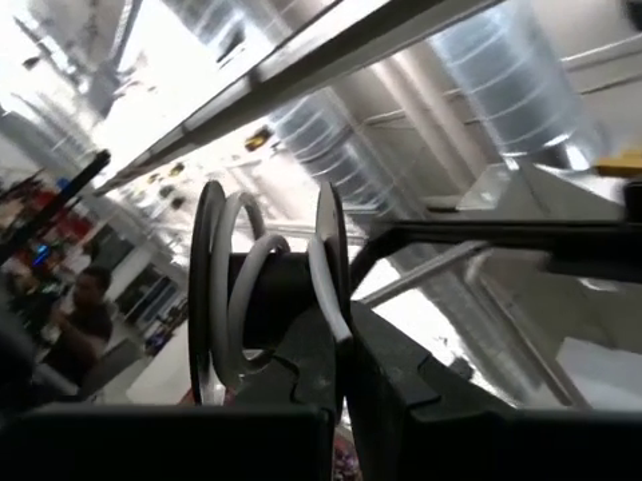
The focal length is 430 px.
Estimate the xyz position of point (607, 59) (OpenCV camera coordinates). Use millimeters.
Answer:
(1050, -665, 1657)

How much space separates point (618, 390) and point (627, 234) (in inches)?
120.21

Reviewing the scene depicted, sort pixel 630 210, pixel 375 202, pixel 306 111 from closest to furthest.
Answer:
1. pixel 630 210
2. pixel 306 111
3. pixel 375 202

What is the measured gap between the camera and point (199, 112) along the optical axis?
244.8cm

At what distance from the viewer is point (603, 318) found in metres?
2.832

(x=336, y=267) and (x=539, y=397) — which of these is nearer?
(x=336, y=267)

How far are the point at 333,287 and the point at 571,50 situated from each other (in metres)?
2.000

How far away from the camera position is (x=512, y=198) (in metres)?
1.766

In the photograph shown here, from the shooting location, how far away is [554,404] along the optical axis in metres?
3.189

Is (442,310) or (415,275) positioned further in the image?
(442,310)

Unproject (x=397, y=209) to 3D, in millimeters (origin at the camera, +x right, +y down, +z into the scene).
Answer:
(485, -200, 2810)

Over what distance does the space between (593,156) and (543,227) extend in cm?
123.4

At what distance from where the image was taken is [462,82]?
1494 millimetres

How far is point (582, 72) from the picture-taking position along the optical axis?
1750 mm

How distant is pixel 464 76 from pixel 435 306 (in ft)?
6.244

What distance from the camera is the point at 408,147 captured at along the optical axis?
8.732ft

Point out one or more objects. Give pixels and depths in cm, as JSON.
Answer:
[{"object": "black disc", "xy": [201, 289], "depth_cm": 10.9}]

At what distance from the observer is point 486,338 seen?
3196 mm
